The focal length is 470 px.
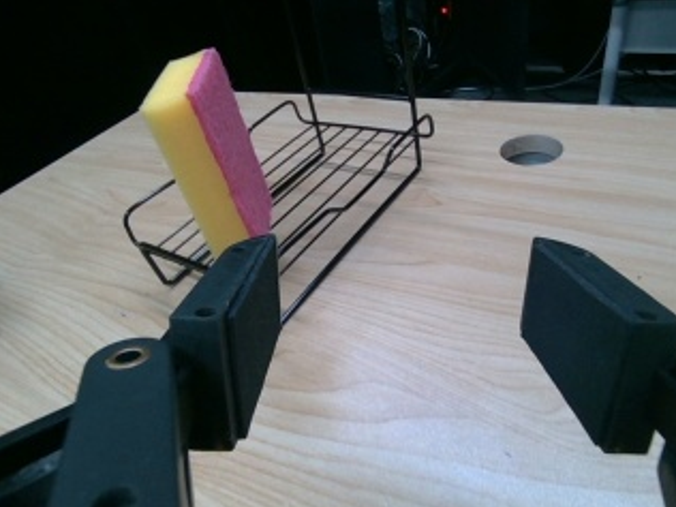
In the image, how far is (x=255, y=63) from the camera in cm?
125.5

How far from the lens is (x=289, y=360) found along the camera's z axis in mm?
272

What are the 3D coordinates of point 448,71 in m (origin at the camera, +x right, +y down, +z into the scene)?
(0.444, -0.731, 1.844)

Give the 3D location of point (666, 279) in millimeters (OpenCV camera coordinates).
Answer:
(184, 14, 249)

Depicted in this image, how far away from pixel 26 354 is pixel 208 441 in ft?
1.077

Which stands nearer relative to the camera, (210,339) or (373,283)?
(210,339)

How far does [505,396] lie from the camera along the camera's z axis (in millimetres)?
222

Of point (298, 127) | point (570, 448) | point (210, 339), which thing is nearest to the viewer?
point (210, 339)

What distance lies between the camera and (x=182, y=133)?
0.230 metres

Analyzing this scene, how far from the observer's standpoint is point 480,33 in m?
1.577

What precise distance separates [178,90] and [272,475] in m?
0.187

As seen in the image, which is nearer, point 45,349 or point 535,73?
point 45,349

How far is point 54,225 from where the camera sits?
47.1 cm

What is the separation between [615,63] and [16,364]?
1614 millimetres

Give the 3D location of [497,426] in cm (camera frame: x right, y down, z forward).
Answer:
(7.4, 8.1, 21.2)

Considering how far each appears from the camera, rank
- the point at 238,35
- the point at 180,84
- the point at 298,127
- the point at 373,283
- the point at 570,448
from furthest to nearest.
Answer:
the point at 238,35 → the point at 298,127 → the point at 373,283 → the point at 180,84 → the point at 570,448

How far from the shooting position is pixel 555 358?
0.087 metres

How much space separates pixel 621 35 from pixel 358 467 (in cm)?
155.0

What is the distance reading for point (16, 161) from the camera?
0.783 meters

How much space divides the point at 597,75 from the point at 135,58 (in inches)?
63.68

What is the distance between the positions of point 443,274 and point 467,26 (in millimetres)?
1620

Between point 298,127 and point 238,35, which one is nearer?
point 298,127

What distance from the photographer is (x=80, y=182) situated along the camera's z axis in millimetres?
536
